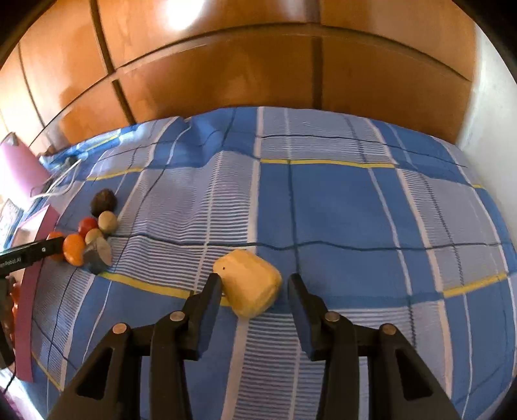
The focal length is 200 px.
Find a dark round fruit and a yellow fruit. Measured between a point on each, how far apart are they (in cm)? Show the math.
Dark round fruit: pixel (105, 200), depth ≈ 20.0 cm
Yellow fruit: pixel (252, 283), depth ≈ 11.7 cm
Difference across the image ≈ 20.1 cm
Depth difference = 20.0 - 11.7 = 8.3 cm
Straight-line distance = √(difference across the image² + depth difference²) = √(20.1² + 8.3²) = 21.7 cm
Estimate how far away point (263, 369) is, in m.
0.10
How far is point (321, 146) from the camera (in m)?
0.22
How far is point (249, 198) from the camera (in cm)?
17.9
